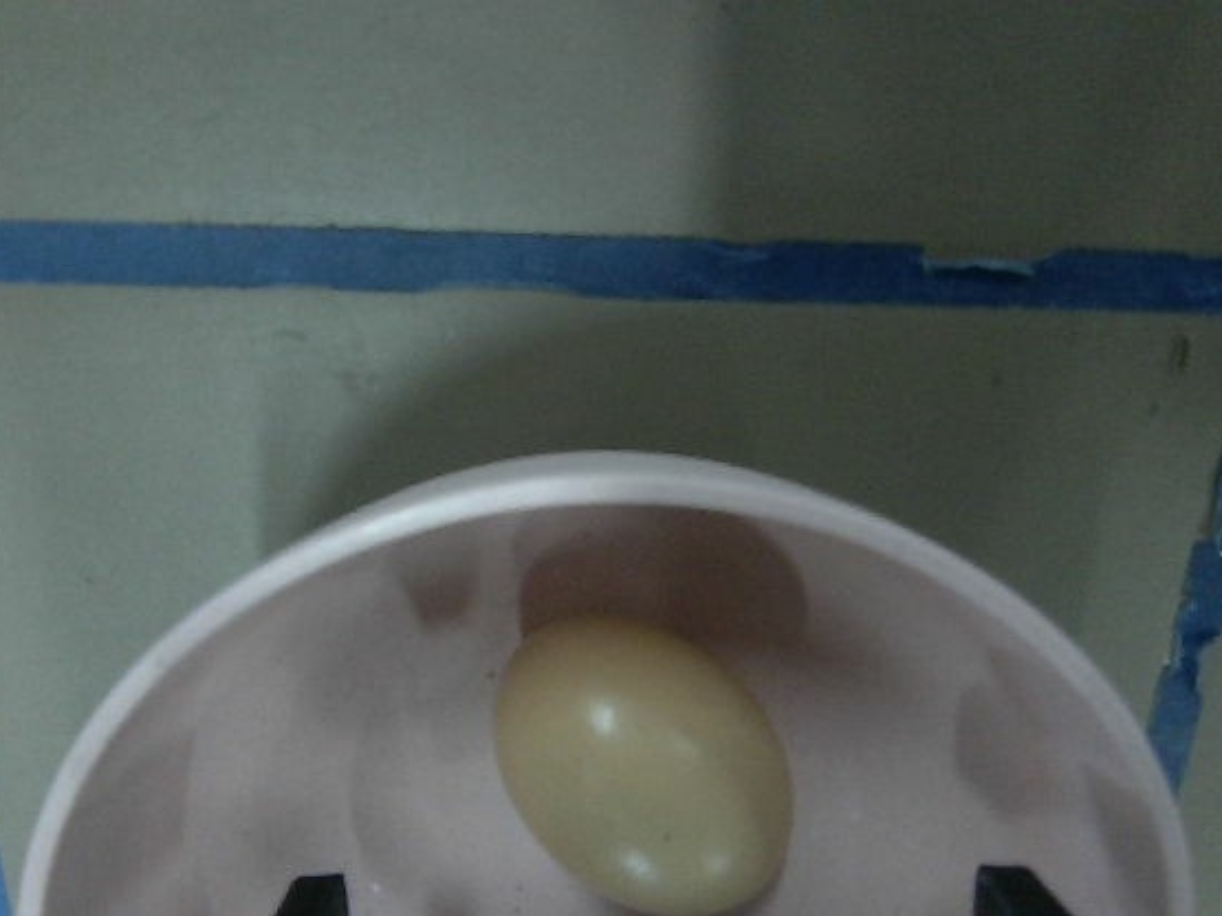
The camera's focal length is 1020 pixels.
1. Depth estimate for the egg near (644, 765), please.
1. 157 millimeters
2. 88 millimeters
1
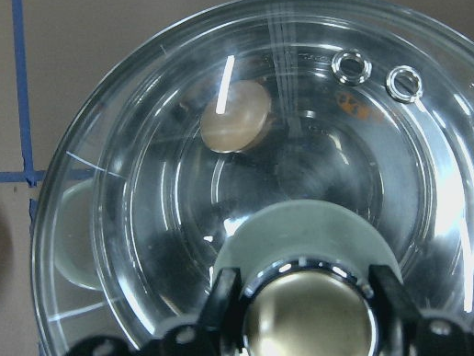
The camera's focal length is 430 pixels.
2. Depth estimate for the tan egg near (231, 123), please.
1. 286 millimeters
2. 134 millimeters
1
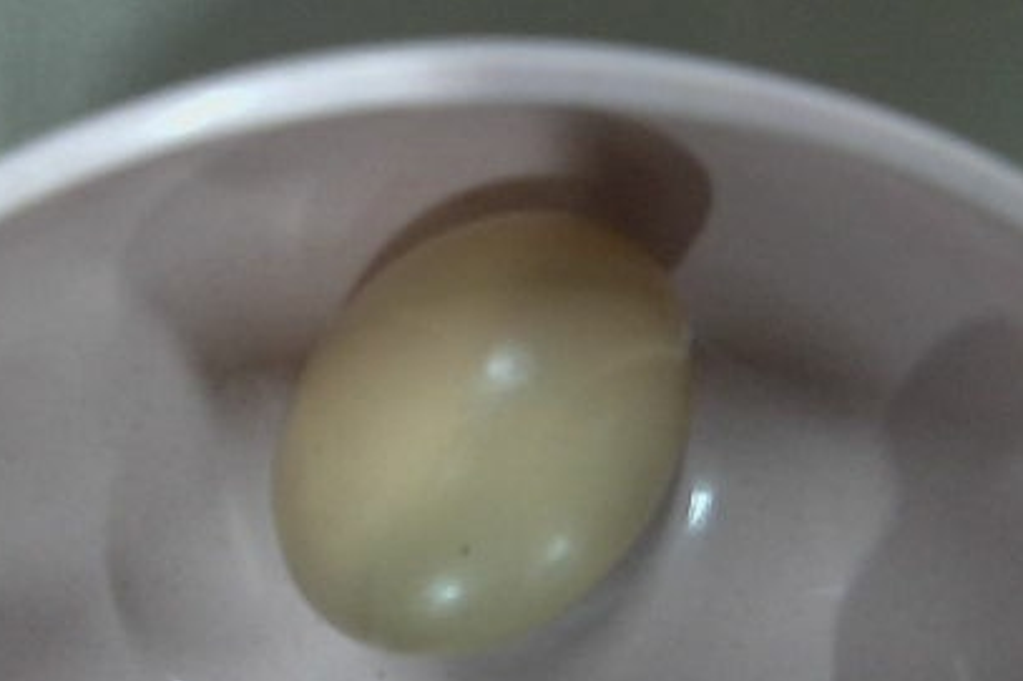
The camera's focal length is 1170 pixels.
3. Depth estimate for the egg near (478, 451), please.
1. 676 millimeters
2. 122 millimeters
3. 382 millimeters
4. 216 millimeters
2
